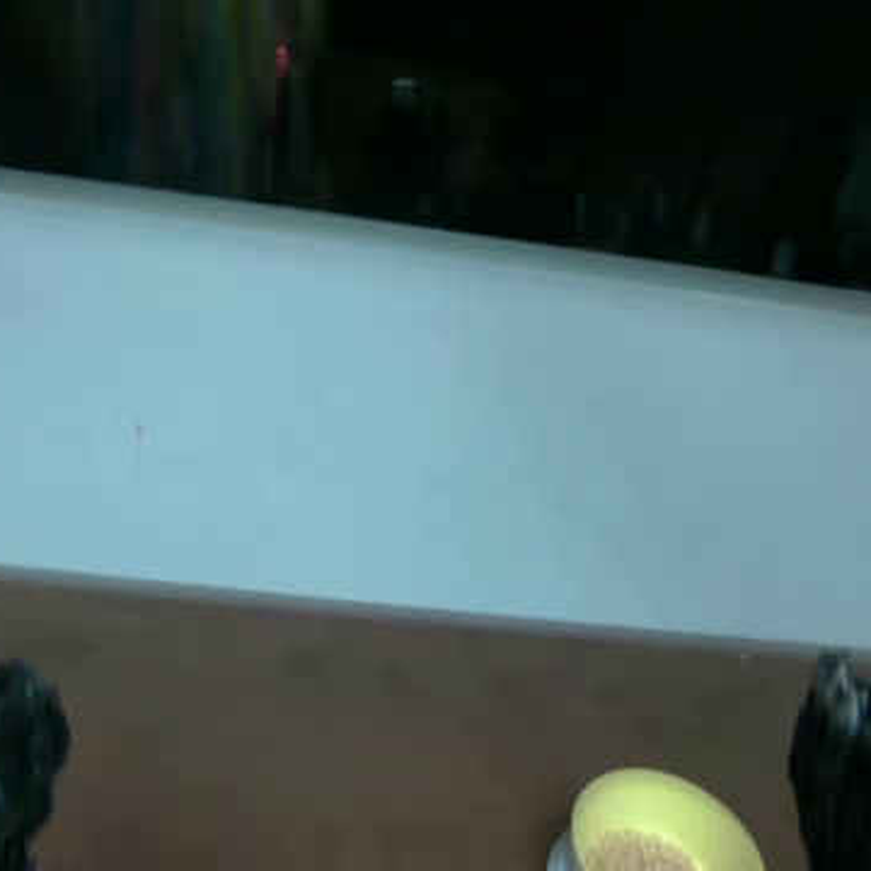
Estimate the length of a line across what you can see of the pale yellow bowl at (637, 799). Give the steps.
True span ~ 11.0 cm
Edges: (572, 815), (741, 823)
Span in pixels = sqrt((741 - 572)**2 + (823 - 815)**2) = 169 px
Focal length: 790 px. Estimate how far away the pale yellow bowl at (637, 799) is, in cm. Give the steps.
Distance from the camera = focal length * true span / span in pixels = 790 * 11.0 / 169 = 51.4 cm
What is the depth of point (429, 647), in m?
0.755
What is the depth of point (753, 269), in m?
0.695
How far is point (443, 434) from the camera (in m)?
0.727
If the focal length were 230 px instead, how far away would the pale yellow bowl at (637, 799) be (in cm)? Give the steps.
Distance from the camera = focal length * true span / span in pixels = 230 * 11.0 / 169 = 15.0 cm
